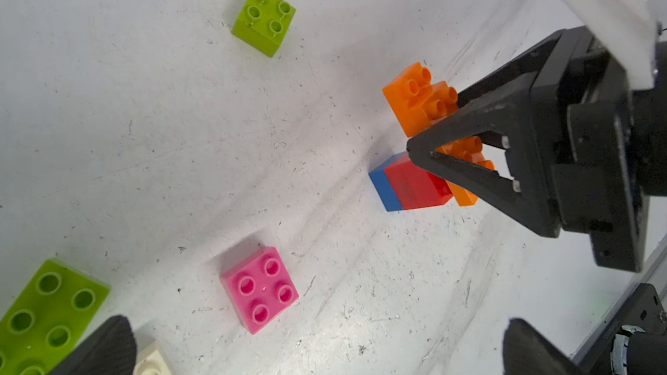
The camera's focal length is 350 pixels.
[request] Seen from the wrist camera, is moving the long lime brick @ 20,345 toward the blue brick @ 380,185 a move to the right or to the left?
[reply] right
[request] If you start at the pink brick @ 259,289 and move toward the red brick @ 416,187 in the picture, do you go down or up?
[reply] up
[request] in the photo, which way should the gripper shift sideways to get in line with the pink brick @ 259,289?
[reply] left
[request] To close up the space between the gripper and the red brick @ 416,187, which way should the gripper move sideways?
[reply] right
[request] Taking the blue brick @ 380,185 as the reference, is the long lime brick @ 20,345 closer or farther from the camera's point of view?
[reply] closer
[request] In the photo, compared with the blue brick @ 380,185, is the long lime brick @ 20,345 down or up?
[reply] down
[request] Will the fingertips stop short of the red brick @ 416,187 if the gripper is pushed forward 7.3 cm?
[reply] yes
